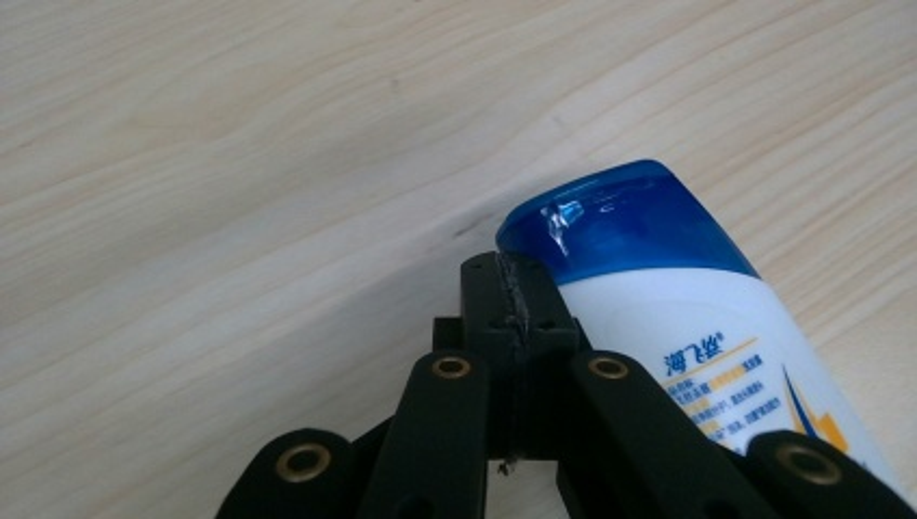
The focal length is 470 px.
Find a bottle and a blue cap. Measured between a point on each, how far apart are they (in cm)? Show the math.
Bottle: at (602, 256), depth ≈ 9.4 cm
Blue cap: at (621, 221), depth ≈ 9.5 cm
Gap in the image plane ≈ 0.8 cm
Depth gap = 9.5 - 9.4 = 0.1 cm
Straight-line distance = √(gap in the image plane² + depth gap²) = √(0.8² + 0.1²) = 0.8 cm
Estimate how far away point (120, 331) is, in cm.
11.7
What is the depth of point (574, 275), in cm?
9.5
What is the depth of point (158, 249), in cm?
12.4
